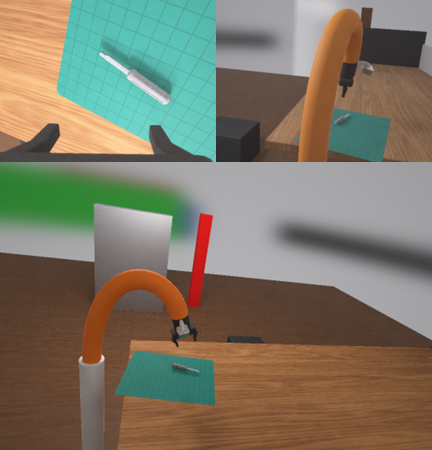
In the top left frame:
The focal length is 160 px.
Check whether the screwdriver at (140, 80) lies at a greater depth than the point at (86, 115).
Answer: no
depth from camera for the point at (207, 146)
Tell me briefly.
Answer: 20.7 centimetres or so.
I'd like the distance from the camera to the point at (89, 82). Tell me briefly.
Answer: I'd say 25.6 centimetres.
